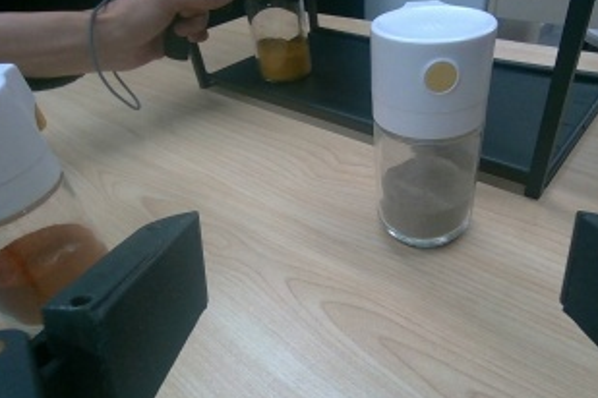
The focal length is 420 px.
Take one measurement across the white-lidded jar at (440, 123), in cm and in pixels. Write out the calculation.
True span ~ 5.6 cm
Edges: (374, 123), (482, 123)
Apparent span = 482 - 374 = 108 px
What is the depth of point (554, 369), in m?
0.199
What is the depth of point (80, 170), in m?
0.381
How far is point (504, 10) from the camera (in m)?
1.626
